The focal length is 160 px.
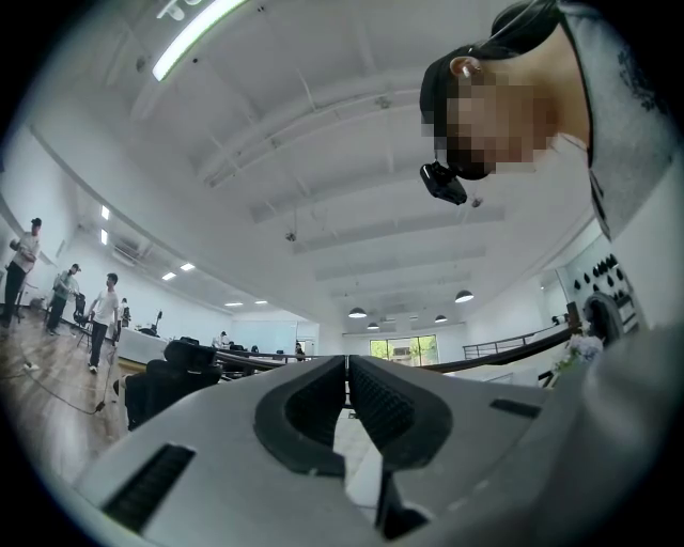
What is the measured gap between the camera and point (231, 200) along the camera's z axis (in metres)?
2.546

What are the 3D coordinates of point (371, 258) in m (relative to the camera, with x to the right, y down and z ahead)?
(0.780, -0.443, 4.617)

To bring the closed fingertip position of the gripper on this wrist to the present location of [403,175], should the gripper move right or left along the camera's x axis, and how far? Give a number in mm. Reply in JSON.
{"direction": "right", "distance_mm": 946}

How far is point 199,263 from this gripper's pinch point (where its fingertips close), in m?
3.013

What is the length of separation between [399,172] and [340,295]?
4.970 m

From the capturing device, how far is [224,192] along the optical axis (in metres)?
2.400

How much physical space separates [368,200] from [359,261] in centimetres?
216.6

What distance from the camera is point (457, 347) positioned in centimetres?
600.1

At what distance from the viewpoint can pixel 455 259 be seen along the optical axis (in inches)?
171.82

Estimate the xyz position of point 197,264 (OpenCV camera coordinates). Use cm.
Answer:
(-230.9, -13.8, 200.4)

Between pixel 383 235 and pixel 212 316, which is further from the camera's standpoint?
pixel 212 316

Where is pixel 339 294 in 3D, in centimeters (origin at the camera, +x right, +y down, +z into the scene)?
(-20.8, 85.1, 641.1)

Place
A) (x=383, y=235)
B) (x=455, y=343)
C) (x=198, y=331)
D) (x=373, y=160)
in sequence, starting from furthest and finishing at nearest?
1. (x=455, y=343)
2. (x=198, y=331)
3. (x=383, y=235)
4. (x=373, y=160)

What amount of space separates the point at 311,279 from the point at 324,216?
2612mm

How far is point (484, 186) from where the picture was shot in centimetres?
227.0

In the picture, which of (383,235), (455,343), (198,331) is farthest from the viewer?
(455,343)

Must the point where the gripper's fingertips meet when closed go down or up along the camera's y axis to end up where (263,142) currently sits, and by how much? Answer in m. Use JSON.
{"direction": "up", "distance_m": 1.767}

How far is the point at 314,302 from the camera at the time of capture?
5.424 m

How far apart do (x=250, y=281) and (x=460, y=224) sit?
15.660 ft

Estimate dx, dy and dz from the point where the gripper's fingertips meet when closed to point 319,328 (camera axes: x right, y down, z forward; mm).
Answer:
(-970, 2041, 5742)

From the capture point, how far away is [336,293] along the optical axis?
6.336 metres

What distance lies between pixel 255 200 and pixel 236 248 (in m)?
0.996

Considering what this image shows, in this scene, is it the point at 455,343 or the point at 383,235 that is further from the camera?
the point at 455,343

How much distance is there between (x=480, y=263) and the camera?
4.400 m

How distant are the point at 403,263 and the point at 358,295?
235.8 centimetres

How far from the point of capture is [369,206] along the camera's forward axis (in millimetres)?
3017

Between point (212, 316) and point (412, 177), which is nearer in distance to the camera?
point (412, 177)
